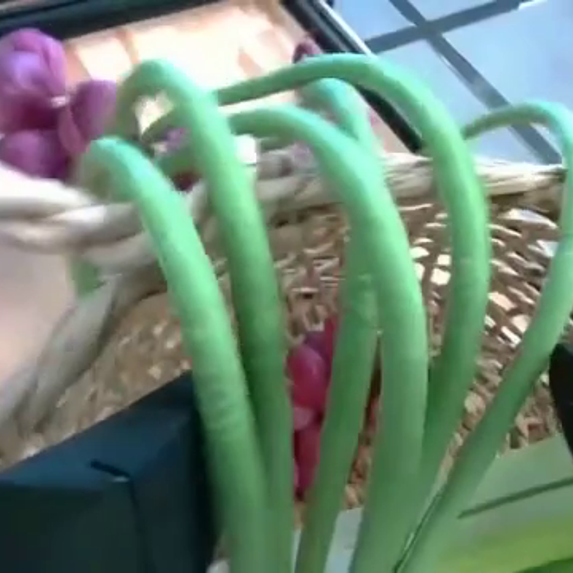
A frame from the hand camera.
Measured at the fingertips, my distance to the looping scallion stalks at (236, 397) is 0.046 m.
